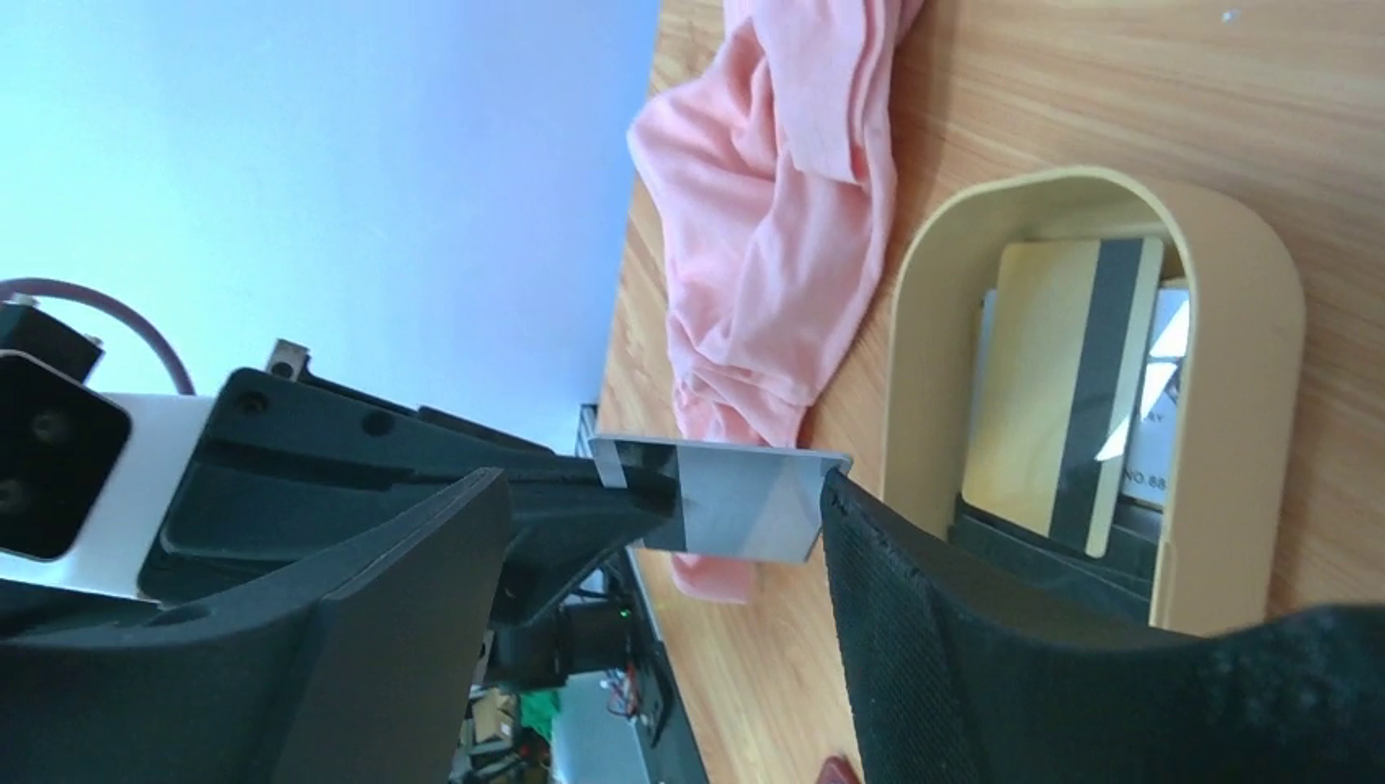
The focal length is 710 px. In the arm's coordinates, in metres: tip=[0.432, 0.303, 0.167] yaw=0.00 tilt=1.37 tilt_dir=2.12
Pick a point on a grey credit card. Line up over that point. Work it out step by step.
Grey credit card: at (747, 513)
Spot straight below the gripper: (1082, 479)
Error right in the image ≈ -0.018 m
Error up in the image ≈ -0.008 m
Image right, in the arm's axes = (cos(yaw), sin(yaw)) = (cos(0.00), sin(0.00)) = (1.000, 0.000)
Image up, in the arm's axes = (-sin(yaw), cos(yaw)) = (0.000, 1.000)
Move = error right × image right + error up × image up = -0.018 × (1.000, 0.000) + (-0.008) × (0.000, 1.000) = (-0.018, -0.008) m
Goal = tip + move = (0.432, 0.303) + (-0.018, -0.008) = (0.414, 0.295) m
Distance to move = √((-0.018)² + (-0.008)²) = 0.01970 m
Lined up before moving (within 0.02 m)? 0.01970 < 0.02, so yes
